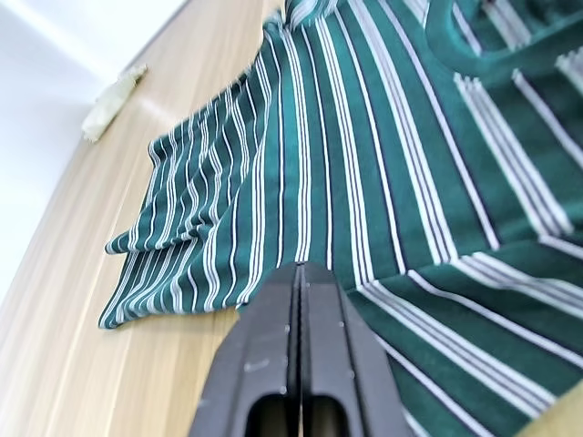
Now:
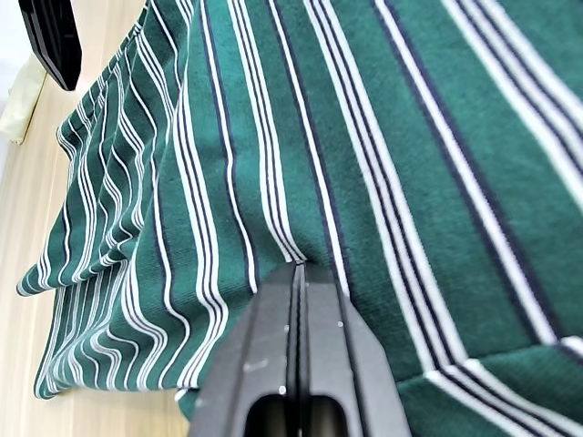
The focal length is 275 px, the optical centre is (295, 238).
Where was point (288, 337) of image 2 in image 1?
on the gripper
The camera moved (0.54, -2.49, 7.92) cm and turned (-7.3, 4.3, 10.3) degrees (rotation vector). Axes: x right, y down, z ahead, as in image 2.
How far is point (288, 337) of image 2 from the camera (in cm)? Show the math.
In image 1: it moves with the camera, so can't triangulate
Depth ≈ 6.3 cm
